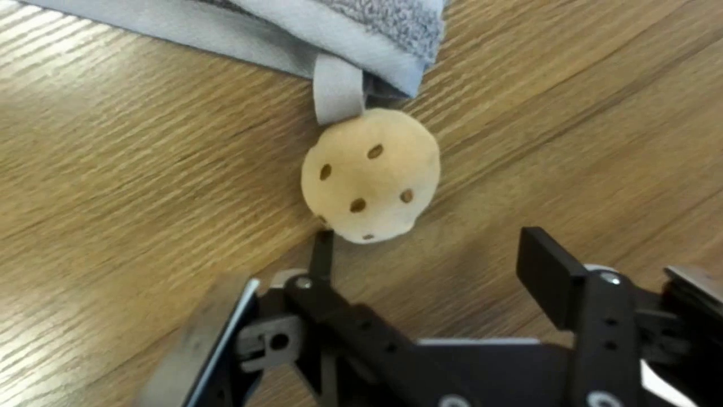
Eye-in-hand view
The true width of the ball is 1.9 in.
